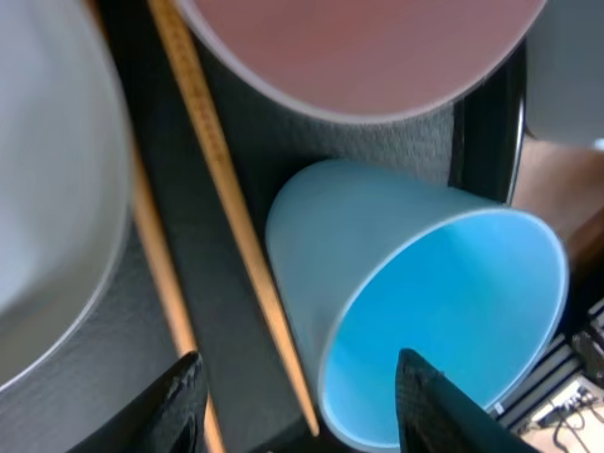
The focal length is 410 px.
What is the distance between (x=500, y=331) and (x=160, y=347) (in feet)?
0.435

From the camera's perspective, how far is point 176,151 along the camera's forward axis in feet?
0.472

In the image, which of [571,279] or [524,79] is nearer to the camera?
[524,79]

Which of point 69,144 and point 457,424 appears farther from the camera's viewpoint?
point 69,144

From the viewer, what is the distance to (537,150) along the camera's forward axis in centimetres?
21.2

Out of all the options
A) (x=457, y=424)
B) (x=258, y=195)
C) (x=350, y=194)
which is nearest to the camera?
(x=457, y=424)

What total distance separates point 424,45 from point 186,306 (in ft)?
0.440

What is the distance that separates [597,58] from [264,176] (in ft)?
0.415

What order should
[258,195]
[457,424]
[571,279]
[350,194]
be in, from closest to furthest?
1. [457,424]
2. [350,194]
3. [258,195]
4. [571,279]

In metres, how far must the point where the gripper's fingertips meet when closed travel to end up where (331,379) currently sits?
0.018

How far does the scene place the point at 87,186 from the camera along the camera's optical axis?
0.433ft

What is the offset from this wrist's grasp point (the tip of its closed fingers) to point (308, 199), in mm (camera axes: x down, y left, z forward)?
(-43, -3, 40)

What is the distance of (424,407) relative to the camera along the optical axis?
0.073 meters

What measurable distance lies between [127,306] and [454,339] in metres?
0.123

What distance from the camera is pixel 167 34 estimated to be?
0.126 meters

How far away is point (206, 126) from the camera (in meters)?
0.142

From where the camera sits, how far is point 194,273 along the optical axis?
165mm

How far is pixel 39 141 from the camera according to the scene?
0.411 ft

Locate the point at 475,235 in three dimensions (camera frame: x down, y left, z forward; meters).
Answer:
(0.003, -0.054, 0.128)

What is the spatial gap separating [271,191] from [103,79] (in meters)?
0.070

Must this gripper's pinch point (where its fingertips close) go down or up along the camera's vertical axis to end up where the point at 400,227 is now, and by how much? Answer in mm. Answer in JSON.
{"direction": "up", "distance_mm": 34}

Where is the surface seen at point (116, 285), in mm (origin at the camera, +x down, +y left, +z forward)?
(22, 71, 155)

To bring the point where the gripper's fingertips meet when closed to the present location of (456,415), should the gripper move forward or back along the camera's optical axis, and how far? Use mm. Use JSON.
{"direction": "back", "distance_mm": 32}

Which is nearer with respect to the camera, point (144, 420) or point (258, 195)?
point (144, 420)

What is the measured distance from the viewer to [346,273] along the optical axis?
0.302 ft

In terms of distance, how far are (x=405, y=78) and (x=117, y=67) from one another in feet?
0.311

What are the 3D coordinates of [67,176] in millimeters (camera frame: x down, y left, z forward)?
(-16, 75, 130)
